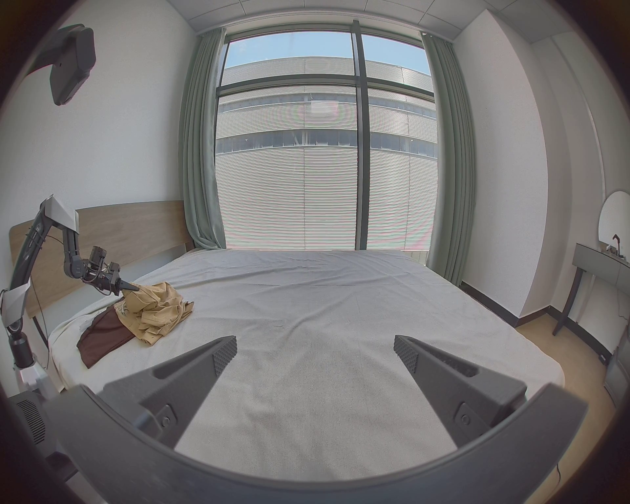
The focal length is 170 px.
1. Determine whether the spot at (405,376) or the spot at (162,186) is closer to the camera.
Closer: the spot at (405,376)
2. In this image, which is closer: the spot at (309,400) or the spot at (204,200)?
The nearer one is the spot at (309,400).
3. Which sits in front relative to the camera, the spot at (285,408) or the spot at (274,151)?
The nearer one is the spot at (285,408).
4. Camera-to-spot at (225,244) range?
Close to 1533 mm.
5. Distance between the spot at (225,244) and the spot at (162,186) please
The distance is about 777 mm.
